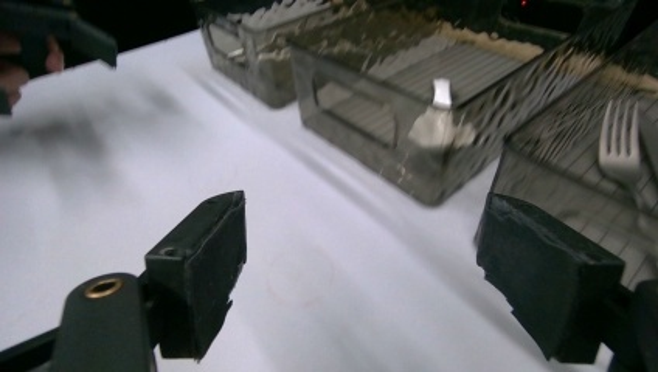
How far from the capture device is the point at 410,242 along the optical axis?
20.4 centimetres

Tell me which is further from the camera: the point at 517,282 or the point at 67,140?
the point at 67,140

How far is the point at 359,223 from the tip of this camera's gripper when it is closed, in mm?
107

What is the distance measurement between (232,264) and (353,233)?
0.446 feet

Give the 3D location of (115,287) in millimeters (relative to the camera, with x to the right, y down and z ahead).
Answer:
(-39, 19, 61)

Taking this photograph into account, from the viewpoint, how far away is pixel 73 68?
0.461 m

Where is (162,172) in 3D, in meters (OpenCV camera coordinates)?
(-0.137, -0.011, 0.276)

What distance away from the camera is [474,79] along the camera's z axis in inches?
13.36

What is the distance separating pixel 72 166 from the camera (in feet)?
0.966

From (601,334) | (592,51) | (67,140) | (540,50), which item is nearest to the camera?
(601,334)

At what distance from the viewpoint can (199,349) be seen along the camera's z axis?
69 millimetres

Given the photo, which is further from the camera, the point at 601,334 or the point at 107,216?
the point at 107,216

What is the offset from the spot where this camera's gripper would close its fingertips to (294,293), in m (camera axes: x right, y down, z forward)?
(-0.028, 0.053, 0.075)

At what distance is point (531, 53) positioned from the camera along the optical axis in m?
0.355

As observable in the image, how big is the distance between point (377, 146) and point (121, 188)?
204mm

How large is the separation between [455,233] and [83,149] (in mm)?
331

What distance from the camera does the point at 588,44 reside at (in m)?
0.250

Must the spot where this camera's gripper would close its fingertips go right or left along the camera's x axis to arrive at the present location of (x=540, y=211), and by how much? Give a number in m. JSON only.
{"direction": "right", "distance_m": 0.043}

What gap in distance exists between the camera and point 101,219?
244 millimetres

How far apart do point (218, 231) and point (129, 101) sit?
37.1 cm

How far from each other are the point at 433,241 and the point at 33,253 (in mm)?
265

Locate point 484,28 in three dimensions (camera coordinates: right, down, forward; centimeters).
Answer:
(17.9, -18.0, 38.3)

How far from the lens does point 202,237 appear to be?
0.070m

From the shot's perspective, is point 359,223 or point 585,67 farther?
point 585,67

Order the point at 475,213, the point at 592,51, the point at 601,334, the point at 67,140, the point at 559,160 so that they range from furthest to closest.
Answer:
the point at 67,140 > the point at 592,51 > the point at 559,160 > the point at 475,213 > the point at 601,334

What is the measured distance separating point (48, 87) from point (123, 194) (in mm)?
281

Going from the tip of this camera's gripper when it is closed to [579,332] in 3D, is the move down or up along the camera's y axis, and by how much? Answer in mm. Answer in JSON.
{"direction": "down", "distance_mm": 22}
